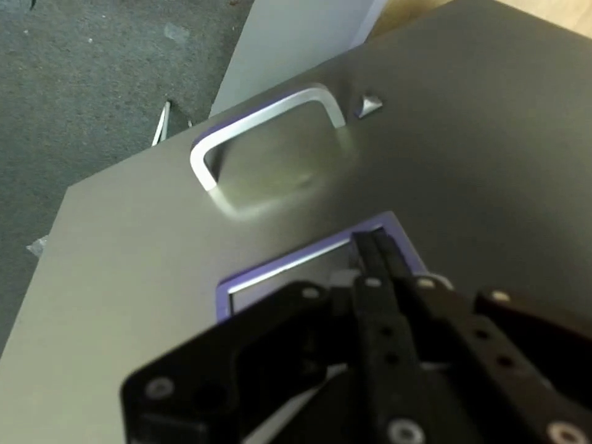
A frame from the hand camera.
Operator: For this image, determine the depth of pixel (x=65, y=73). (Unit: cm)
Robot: About 146.1cm from the camera.
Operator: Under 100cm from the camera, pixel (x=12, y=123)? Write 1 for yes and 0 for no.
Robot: 0
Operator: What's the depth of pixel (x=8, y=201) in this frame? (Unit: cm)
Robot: About 169.4cm.
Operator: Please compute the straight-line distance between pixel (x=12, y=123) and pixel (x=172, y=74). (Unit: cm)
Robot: 57.2cm
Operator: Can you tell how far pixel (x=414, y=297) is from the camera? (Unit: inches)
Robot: The depth is 4.7in.
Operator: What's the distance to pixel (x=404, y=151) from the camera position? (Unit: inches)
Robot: 15.0in or so.
